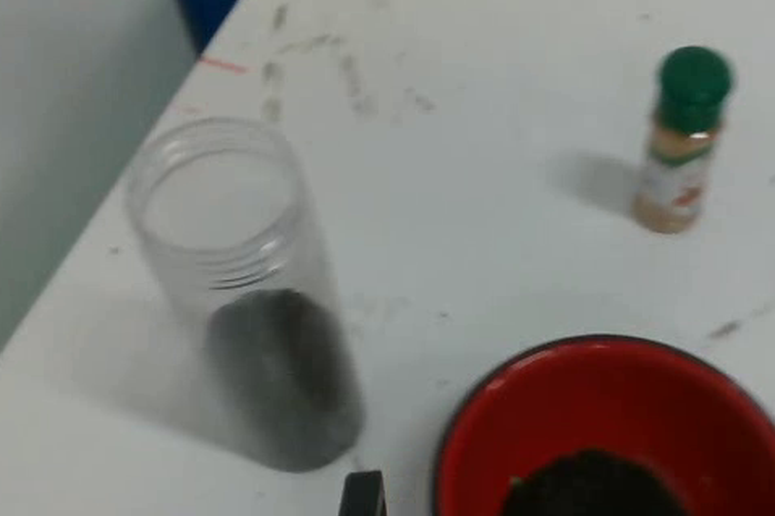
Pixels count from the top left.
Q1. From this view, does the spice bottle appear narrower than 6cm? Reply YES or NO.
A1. YES

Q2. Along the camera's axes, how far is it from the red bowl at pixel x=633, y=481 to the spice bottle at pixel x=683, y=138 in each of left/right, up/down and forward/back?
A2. 2.8cm right, then 16.4cm up, then 2.0cm forward

